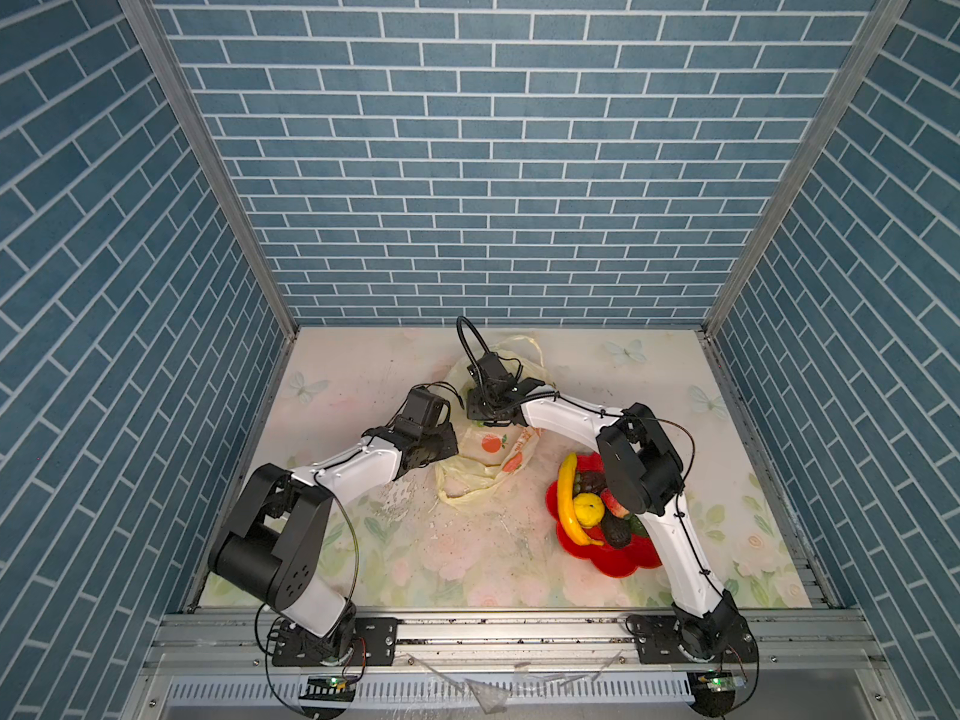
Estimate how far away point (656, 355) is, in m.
1.199
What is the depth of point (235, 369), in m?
1.011
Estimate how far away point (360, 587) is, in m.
0.811
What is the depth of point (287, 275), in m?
1.134
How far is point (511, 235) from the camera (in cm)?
104.4
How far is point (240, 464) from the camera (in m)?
1.023
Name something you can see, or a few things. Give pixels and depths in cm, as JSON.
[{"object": "yellow banana toy", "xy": [566, 478], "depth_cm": 87.2}, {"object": "dark mangosteen toy", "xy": [585, 482], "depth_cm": 89.0}, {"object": "red flower-shaped plastic plate", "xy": [626, 561], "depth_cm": 80.7}, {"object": "yellowish plastic fruit-print bag", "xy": [488, 458], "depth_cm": 98.2}, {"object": "yellow lemon toy", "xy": [589, 509], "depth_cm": 84.4}, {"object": "aluminium front rail frame", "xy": [444, 668], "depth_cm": 73.2}]
